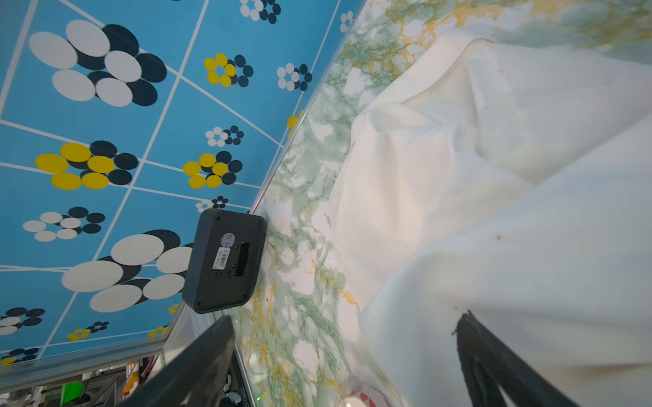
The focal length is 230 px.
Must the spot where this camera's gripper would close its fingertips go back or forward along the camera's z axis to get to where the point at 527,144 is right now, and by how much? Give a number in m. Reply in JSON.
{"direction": "forward", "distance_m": 0.058}

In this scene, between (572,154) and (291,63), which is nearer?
(572,154)

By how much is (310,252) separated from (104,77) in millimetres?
353

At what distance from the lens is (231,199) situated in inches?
20.08

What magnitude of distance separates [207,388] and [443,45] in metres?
0.312

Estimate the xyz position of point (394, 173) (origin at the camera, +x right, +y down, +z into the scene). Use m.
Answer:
(0.041, -0.019, 0.185)

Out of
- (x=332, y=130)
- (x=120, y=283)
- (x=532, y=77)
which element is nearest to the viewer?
(x=532, y=77)

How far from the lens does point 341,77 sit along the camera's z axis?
0.376 m

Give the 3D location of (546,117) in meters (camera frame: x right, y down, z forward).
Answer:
(0.137, -0.051, 0.155)

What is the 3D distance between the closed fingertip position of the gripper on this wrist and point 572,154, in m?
0.166

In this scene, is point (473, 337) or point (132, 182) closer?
point (473, 337)

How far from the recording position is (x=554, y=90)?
0.532 feet

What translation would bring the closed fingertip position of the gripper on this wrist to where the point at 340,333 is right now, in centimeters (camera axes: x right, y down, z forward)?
(-0.4, 11.1, 19.3)

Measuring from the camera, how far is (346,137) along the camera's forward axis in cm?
34.5

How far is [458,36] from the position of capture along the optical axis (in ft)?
0.774

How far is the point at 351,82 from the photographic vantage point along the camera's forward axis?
1.175 feet

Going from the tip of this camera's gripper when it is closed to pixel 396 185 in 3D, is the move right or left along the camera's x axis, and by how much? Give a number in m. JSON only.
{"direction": "right", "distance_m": 0.044}

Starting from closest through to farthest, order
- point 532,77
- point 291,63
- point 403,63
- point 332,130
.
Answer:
point 532,77 < point 403,63 < point 332,130 < point 291,63

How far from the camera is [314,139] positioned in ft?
1.272

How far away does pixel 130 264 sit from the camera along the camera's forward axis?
17.92 inches

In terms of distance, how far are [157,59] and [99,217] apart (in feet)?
0.880

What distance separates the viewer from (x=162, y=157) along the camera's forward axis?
0.388m

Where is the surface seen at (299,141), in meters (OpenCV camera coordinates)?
(-0.080, -0.095, 0.412)

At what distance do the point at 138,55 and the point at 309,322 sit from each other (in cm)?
41.6

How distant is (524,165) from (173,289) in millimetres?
705

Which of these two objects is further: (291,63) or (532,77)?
(291,63)

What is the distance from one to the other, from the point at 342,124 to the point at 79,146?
376 millimetres
